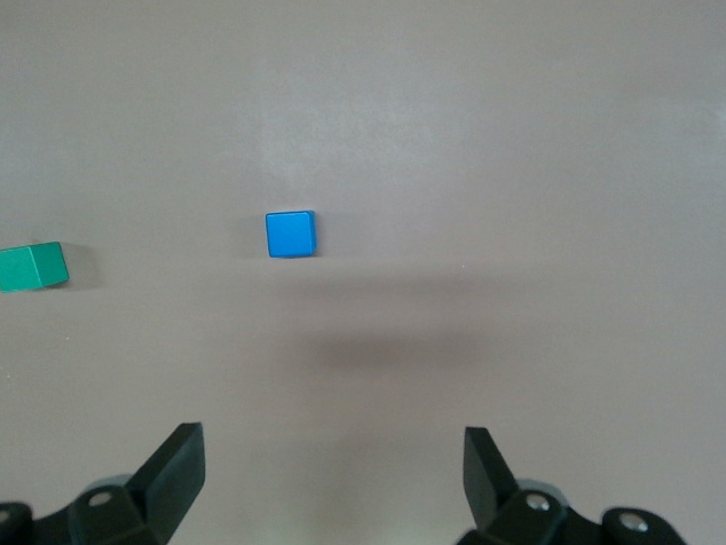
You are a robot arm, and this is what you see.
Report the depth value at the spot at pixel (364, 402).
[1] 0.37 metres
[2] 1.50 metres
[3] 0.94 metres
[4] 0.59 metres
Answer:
[4]
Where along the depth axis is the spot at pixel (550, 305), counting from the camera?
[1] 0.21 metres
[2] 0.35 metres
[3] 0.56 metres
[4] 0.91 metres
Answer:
[3]
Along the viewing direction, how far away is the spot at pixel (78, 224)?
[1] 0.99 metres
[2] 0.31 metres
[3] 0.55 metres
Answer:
[3]
